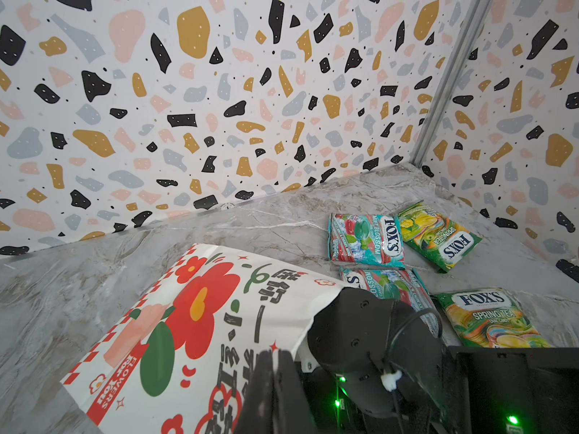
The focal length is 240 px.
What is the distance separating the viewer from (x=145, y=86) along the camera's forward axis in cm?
42.4

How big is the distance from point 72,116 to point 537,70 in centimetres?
89.3

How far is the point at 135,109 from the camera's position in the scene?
17.18 inches

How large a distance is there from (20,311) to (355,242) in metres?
0.610

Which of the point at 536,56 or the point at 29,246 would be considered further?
the point at 536,56

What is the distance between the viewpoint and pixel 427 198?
0.657 m

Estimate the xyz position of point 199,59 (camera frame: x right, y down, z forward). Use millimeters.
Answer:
(-161, -260, 437)

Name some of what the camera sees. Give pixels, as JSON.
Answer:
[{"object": "paper bag", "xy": [198, 320]}]

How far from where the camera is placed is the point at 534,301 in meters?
0.452

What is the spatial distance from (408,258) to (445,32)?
505 mm

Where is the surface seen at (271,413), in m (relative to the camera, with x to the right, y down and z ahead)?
(-0.005, 0.052, 0.066)

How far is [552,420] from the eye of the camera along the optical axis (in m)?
0.124

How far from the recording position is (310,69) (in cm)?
53.0

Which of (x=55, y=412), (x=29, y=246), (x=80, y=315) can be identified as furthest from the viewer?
(x=29, y=246)

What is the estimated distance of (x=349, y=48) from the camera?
0.536 m

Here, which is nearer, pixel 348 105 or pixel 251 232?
pixel 251 232

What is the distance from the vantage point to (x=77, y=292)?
41.8 centimetres

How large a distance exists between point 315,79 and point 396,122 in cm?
29.4
